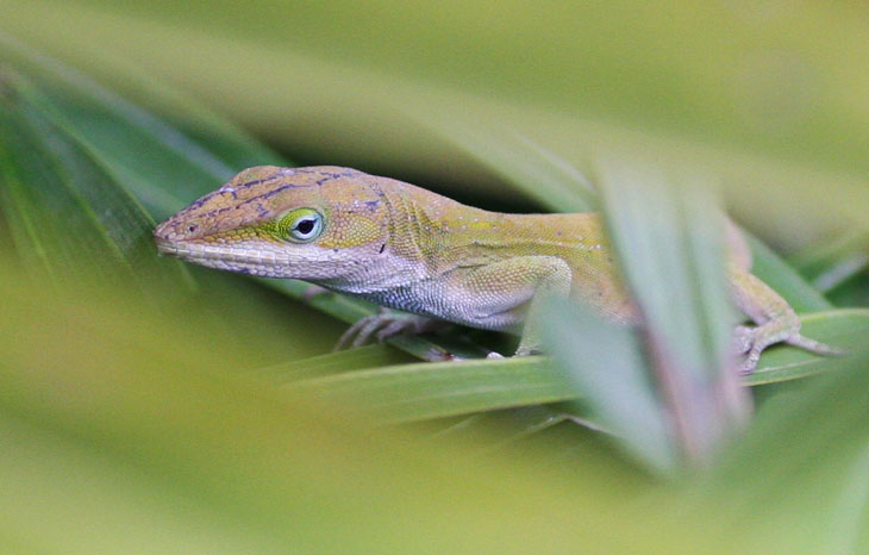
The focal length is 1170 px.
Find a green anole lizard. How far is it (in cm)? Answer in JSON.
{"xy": [435, 256], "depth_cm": 10.4}
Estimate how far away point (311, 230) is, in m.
0.09
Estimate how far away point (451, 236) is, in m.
0.10
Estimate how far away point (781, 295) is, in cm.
10.5
